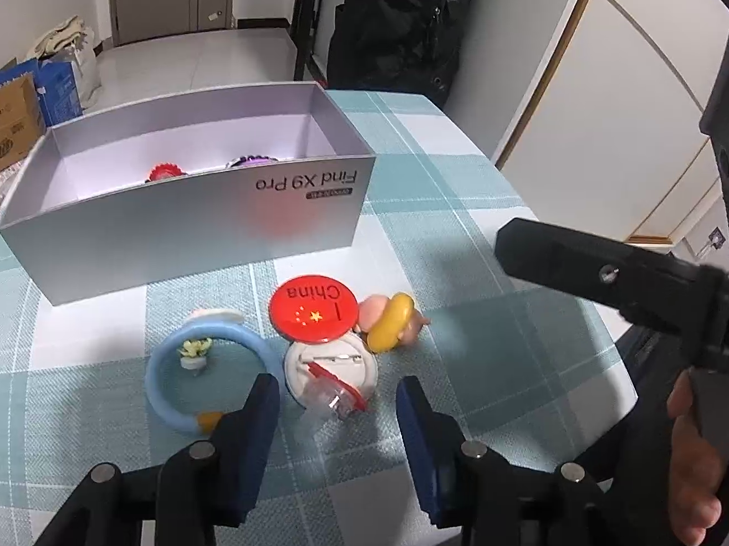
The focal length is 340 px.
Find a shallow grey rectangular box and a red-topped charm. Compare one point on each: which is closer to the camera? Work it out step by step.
Shallow grey rectangular box: at (85, 223), depth ≈ 11.4 cm
Red-topped charm: at (312, 308), depth ≈ 16.1 cm
Comparison: 11.4 < 16.1
Closer to the camera: shallow grey rectangular box
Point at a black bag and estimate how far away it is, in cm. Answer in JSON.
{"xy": [398, 33], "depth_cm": 37.1}
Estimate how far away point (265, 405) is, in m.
0.10
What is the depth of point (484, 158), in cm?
28.2
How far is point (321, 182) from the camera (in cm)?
14.7
